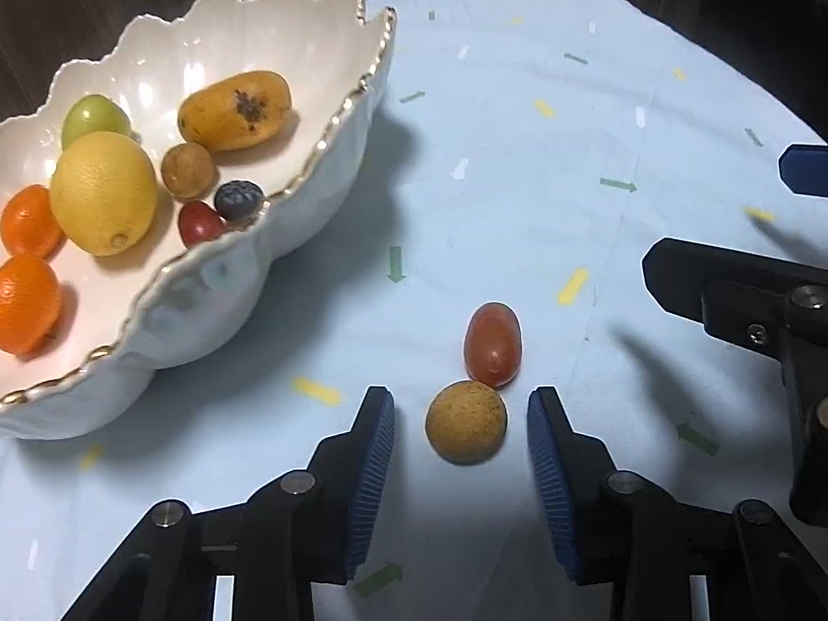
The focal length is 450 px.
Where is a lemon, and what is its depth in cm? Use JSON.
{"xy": [101, 182], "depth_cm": 13.8}
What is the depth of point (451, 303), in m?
0.15
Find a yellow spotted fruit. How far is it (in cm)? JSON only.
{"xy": [244, 109], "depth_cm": 17.0}
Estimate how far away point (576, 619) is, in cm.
9.3
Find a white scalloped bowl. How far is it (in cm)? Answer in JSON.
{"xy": [163, 304], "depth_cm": 8.0}
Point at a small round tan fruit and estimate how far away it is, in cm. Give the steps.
Location: (467, 413)
Edges: (426, 422), (506, 422)
Apparent span = 506 − 426 = 80 px
Actual span ≈ 2.2 cm
Depth = focal length × actual span / apparent span = 450 × 2.2 / 80 = 12.4 cm
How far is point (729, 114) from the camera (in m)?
0.20
